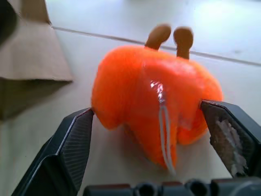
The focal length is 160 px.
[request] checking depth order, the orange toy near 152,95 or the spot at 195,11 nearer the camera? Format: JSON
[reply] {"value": "orange toy near 152,95"}
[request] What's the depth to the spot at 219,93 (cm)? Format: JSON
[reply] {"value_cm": 10.6}
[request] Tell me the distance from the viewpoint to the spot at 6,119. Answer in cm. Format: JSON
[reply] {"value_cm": 13.2}
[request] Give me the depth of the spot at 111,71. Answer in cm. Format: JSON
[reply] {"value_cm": 9.6}
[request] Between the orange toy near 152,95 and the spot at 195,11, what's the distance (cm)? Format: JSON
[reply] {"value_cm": 21.9}
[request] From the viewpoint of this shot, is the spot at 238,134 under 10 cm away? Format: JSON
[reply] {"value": true}
